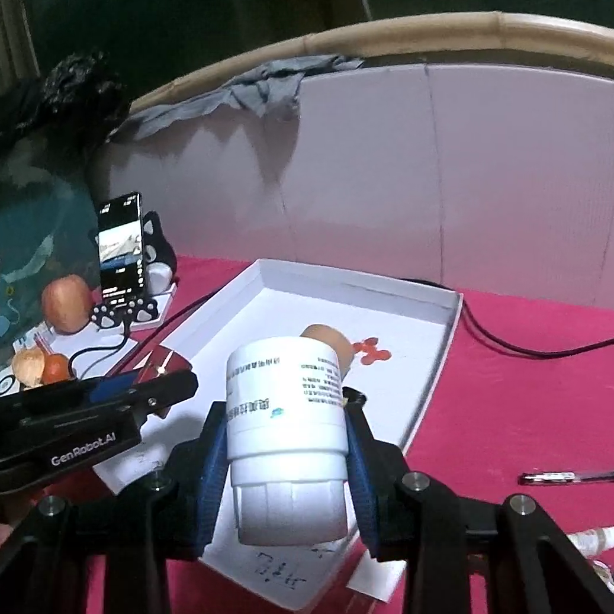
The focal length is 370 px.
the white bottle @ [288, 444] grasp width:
3.3 centimetres
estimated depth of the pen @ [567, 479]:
18.0 centimetres
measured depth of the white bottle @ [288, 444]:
8.8 centimetres
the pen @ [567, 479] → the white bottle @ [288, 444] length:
23.3 centimetres
